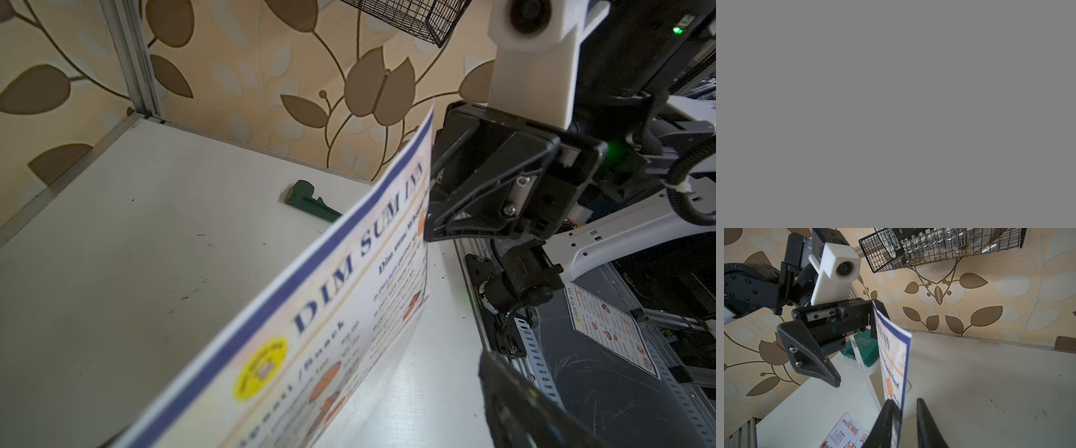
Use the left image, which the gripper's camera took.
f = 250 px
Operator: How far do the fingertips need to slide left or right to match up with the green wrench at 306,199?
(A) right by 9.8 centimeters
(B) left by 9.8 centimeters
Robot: B
